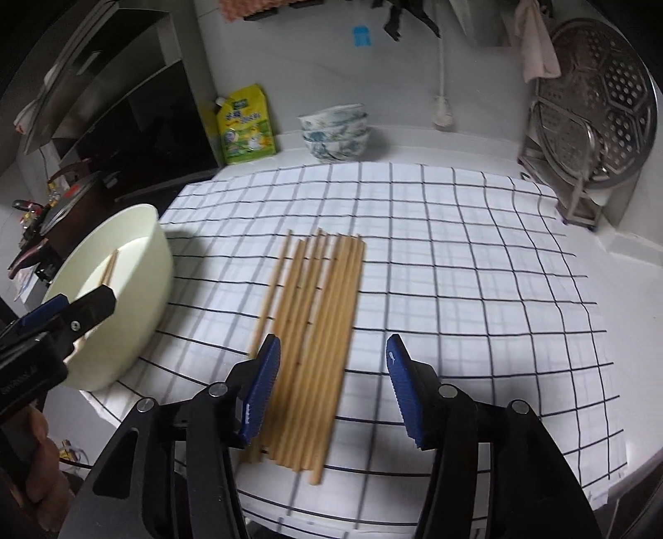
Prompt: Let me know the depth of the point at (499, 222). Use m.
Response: The depth is 0.278 m.

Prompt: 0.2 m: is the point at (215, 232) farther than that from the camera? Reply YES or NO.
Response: YES

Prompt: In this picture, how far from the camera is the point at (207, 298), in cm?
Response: 26.0 cm.

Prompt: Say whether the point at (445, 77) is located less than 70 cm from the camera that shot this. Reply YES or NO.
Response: YES

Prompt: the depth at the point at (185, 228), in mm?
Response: Its depth is about 362 mm.

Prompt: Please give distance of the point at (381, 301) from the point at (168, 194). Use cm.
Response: roughly 56.5 cm

